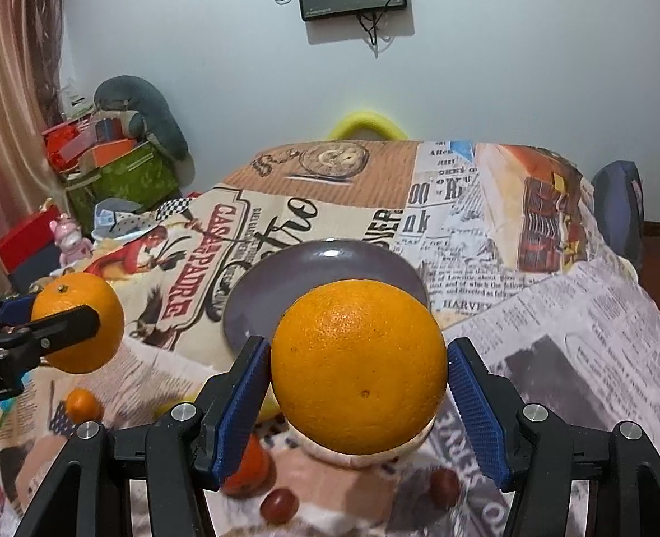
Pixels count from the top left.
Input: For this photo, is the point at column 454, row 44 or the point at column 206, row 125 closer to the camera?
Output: The point at column 454, row 44
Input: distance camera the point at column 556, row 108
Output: 40.6 in
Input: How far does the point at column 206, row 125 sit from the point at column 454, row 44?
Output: 44.7 in
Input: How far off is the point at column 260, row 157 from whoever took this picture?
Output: 25.1 in
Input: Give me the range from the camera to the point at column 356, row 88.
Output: 48.2 in
